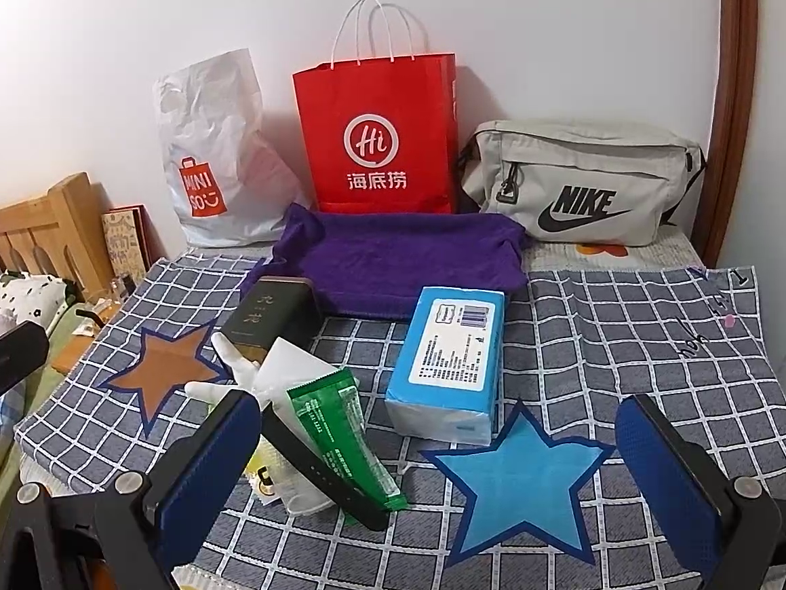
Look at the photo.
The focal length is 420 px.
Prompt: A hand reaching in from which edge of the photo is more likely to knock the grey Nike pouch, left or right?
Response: right

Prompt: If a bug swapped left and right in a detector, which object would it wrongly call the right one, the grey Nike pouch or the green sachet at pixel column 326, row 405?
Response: the green sachet

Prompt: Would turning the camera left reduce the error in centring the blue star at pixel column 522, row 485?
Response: no

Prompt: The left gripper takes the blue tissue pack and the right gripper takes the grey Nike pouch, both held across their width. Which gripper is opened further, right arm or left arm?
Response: right arm

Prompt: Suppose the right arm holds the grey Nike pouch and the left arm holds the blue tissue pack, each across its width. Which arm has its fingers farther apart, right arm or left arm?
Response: right arm

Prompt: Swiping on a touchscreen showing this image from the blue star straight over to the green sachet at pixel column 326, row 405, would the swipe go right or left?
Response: left

